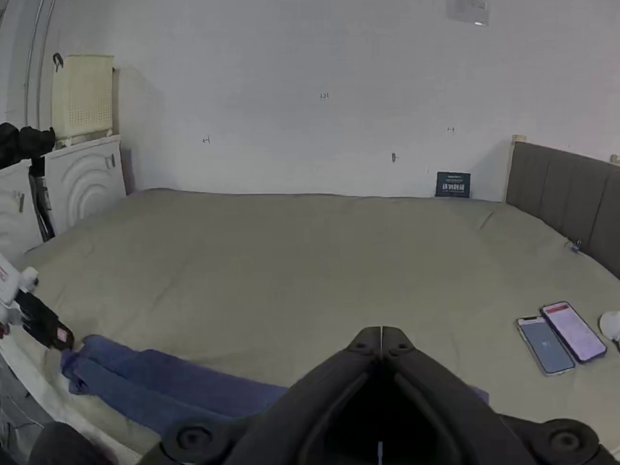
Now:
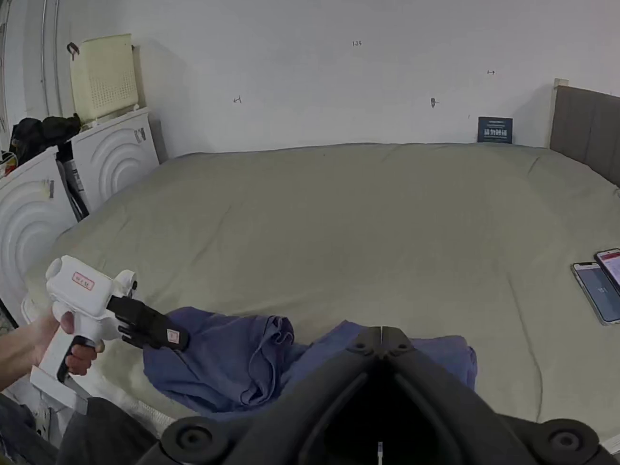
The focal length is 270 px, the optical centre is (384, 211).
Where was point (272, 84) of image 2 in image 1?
[241, 128]
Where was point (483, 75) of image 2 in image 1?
[443, 132]
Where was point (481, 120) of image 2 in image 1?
[440, 175]
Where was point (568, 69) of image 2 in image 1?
[526, 125]
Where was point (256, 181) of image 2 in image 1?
[218, 226]
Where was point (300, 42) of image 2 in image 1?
[271, 89]
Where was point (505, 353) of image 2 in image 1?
hidden
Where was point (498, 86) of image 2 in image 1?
[458, 142]
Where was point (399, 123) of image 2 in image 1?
[361, 176]
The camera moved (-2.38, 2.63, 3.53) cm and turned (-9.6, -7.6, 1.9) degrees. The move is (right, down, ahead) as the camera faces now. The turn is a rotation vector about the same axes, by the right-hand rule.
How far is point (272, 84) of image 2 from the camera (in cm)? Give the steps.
Same point in image 1: (241, 128)
Lens distortion: too large to triangulate
Depth by eye ≈ 115.3 cm
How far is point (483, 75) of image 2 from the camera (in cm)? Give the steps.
Same point in image 1: (443, 132)
Lens distortion: too large to triangulate
Depth by eye ≈ 109.6 cm
